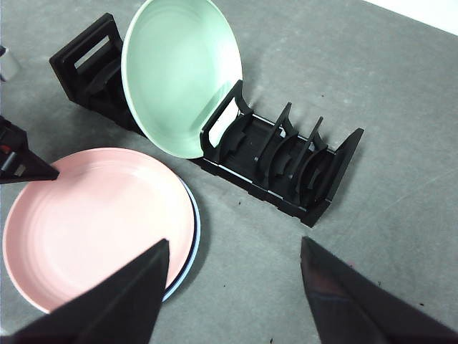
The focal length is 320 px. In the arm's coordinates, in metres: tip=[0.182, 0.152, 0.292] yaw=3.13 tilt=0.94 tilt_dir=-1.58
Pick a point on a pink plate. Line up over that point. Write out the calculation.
Pink plate: at (94, 223)
Spot straight below the gripper: (232, 334)
Error right in the image ≈ -0.171 m
Error up in the image ≈ 0.119 m
Image right, in the arm's axes = (cos(yaw), sin(yaw)) = (cos(3.13), sin(3.13)) = (-1.000, 0.012)
Image up, in the arm's axes = (-sin(yaw), cos(yaw)) = (-0.012, -1.000)
Move = error right × image right + error up × image up = -0.171 × (-1.000, 0.012) + 0.119 × (-0.012, -1.000) = (0.170, -0.121) m
New position = tip + move = (0.182, 0.152) + (0.170, -0.121) = (0.352, 0.031) m
Distance to move = √(0.170² + (-0.121)²) = 0.209 m
Lined up before moving (within 0.02 m)? 0.209 ≥ 0.02, so no
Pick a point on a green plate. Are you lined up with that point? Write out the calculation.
Green plate: at (179, 72)
Spot straight below the gripper: (232, 334)
Error right in the image ≈ -0.071 m
Error up in the image ≈ 0.293 m
Image right, in the arm's axes = (cos(yaw), sin(yaw)) = (cos(3.13), sin(3.13)) = (-1.000, 0.012)
Image up, in the arm's axes = (-sin(yaw), cos(yaw)) = (-0.012, -1.000)
Move = error right × image right + error up × image up = -0.071 × (-1.000, 0.012) + 0.293 × (-0.012, -1.000) = (0.067, -0.294) m
New position = tip + move = (0.182, 0.152) + (0.067, -0.294) = (0.249, -0.142) m
Distance to move = √(0.067² + (-0.294)²) = 0.302 m
Lined up (within 0.02 m)? 0.302 ≥ 0.02, so no
